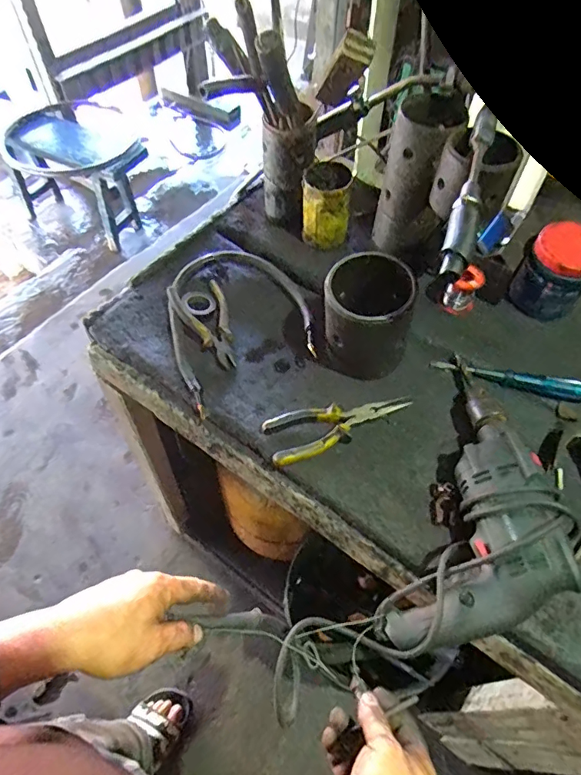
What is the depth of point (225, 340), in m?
0.70
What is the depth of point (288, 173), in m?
0.73
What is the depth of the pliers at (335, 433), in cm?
62.2
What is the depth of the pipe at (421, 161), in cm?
67.5
